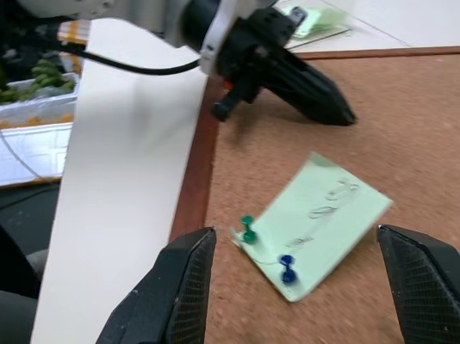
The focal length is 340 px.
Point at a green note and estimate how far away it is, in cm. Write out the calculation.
Position in the image: (324, 211)
Opposite edges: (263, 273), (355, 177)
Span in the image = √((355 - 263)² + (273 - 177)²) = 133 px
Physical span ≈ 6.9 cm
Depth = focal length · physical span / span in the image = 340 · 6.9 / 133 = 17.6 cm
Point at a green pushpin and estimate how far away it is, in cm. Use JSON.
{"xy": [249, 236], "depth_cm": 17.3}
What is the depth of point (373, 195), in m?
0.166
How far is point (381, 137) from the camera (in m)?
0.240
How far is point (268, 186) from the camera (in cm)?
20.5
